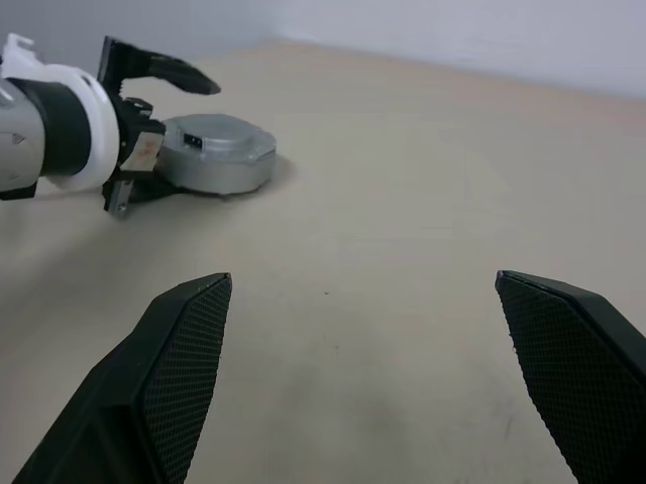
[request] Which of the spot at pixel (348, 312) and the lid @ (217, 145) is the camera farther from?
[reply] Farther: the lid @ (217, 145)
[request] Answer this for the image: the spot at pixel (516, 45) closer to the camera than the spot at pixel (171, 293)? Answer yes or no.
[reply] no
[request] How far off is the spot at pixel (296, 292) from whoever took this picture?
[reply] 8.6 inches or so.
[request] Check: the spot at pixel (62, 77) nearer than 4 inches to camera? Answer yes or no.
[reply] no
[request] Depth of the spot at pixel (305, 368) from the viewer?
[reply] 6.9 inches.
